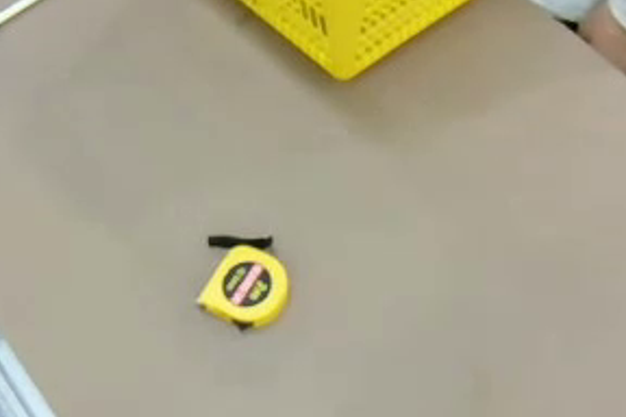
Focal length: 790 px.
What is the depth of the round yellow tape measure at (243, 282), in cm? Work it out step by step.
Real span ≈ 7.1 cm
Edges: (241, 326), (246, 240)
Span in the image = √((246 − 241)² + (326 − 240)²) = 86 px
Distance = focal length × real span ÷ span in the image = 790 × 7.1 ÷ 86 = 65.2 cm
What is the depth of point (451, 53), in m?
0.680
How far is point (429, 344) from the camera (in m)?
0.587
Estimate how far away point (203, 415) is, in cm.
61.2
